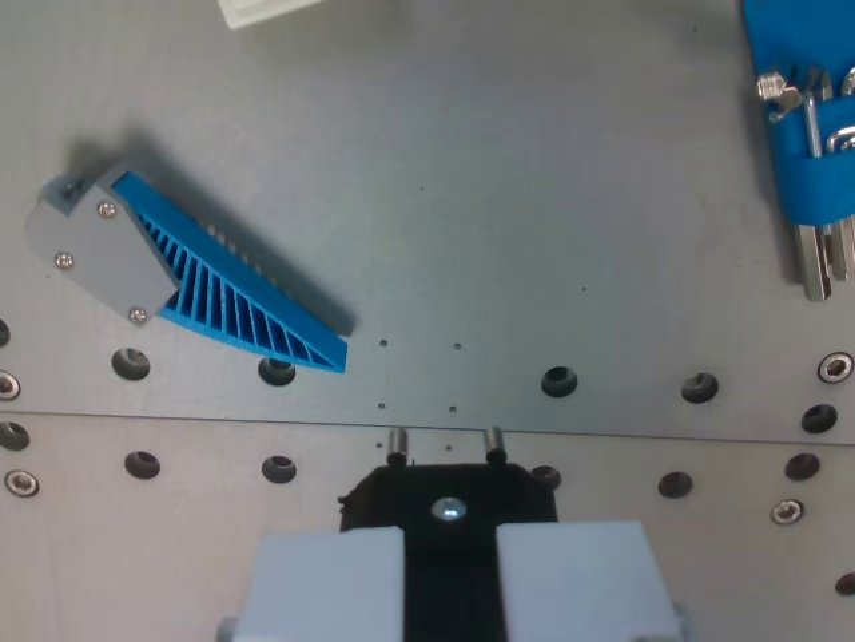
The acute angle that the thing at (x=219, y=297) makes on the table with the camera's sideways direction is 44 deg.
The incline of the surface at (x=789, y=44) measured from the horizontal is 11 deg.
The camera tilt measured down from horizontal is 63 deg.
